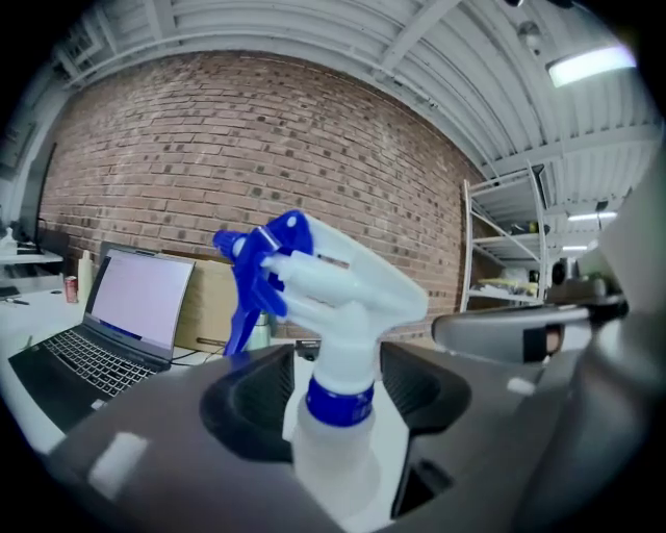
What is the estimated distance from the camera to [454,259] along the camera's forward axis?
1027mm

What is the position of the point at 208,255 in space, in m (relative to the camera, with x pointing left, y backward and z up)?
(0.462, -0.486, 0.038)

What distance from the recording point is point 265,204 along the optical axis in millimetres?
588

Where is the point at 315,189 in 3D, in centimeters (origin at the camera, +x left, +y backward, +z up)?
(8.4, -65.8, 34.0)

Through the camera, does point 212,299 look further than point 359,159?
No

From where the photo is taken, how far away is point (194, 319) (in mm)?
317

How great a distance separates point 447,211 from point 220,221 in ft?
4.602

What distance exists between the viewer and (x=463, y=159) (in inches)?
45.02

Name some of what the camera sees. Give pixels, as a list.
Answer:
- spray bottle [343,355]

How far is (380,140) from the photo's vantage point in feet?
2.539

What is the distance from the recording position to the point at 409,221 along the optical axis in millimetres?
850

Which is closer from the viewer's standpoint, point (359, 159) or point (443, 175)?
point (359, 159)

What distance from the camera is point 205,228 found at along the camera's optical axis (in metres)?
0.509

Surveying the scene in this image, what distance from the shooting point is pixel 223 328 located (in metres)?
0.345

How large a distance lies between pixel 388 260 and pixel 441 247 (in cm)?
50.1

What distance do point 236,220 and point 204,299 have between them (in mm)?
346

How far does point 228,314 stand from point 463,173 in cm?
197.7

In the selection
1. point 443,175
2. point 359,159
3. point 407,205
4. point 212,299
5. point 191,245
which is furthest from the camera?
point 443,175
